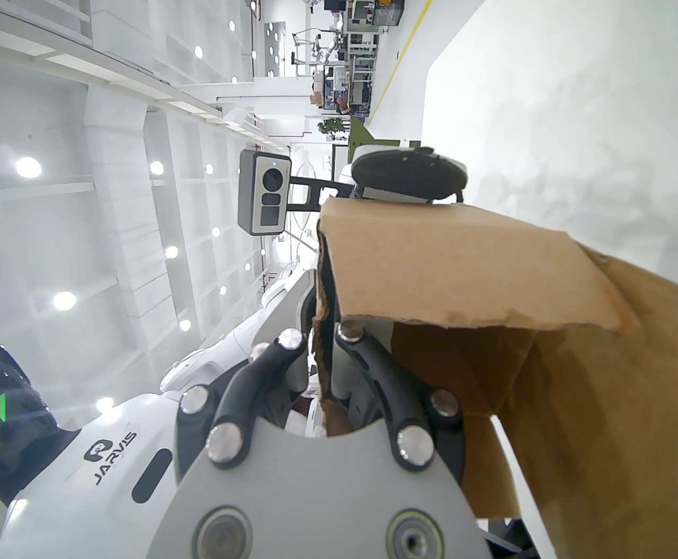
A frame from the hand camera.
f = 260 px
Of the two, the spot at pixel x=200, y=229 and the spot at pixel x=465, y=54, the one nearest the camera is the spot at pixel x=465, y=54.
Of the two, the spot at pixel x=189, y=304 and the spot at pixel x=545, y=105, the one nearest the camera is the spot at pixel x=545, y=105.
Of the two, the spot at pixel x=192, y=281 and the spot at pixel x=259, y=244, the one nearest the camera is the spot at pixel x=192, y=281.
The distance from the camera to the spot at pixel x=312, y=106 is 13.9 ft.
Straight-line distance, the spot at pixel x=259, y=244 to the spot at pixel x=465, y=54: 22.6 ft.
